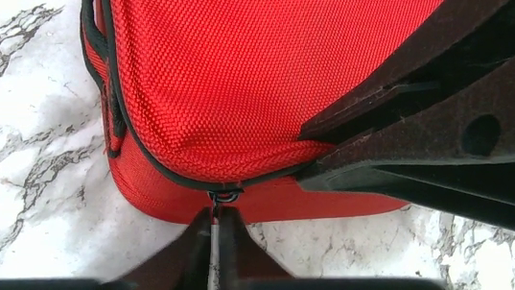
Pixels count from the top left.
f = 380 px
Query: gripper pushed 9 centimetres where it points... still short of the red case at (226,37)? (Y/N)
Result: N.
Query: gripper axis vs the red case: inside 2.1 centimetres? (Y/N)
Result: N.
